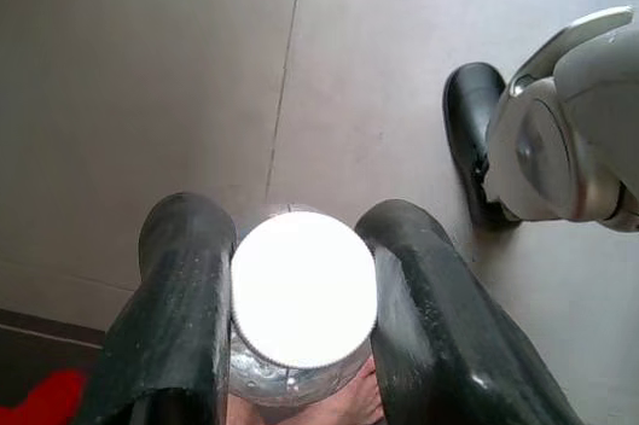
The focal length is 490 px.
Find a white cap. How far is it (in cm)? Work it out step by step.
Pixel: (303, 269)
Opposite edges: (304, 211), (304, 367)
Span in the image = 367 - 211 = 156 px
Actual span ≈ 2.8 cm
Depth = focal length * actual span / span in the image = 490 * 2.8 / 156 = 8.8 cm
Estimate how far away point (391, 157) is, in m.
0.627
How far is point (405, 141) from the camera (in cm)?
61.9
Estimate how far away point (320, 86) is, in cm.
63.2
